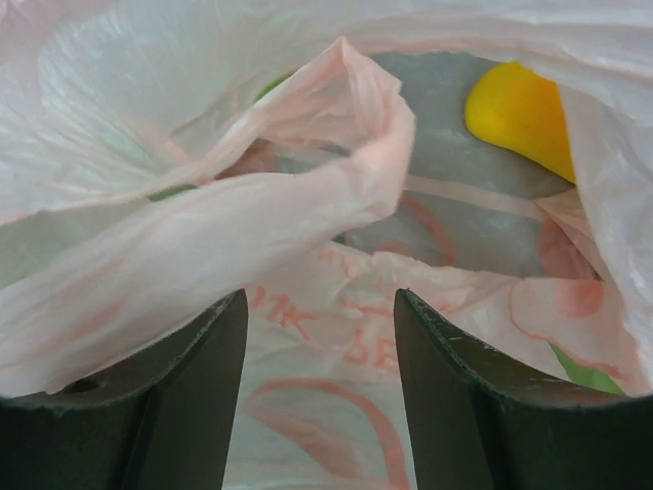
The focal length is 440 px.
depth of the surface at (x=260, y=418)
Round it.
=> ~21 centimeters
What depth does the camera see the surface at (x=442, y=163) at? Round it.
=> ~26 centimeters
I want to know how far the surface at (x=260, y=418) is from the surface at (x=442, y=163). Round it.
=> ~17 centimeters
